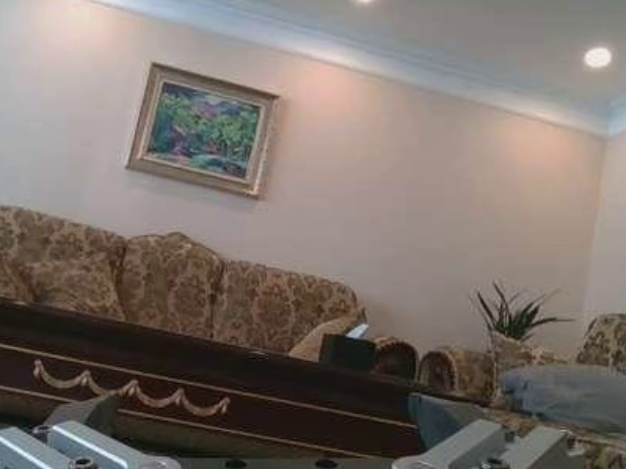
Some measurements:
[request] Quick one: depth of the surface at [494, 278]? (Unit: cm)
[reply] 413 centimeters from the camera.
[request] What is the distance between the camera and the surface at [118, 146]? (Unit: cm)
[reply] I'd say 360 centimeters.
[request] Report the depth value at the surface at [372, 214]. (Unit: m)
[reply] Maybe 3.97 meters.
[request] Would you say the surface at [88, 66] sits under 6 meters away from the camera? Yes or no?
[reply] Yes.
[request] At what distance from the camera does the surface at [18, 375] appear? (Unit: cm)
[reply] I'd say 133 centimeters.
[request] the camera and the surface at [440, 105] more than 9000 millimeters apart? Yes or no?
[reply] No.
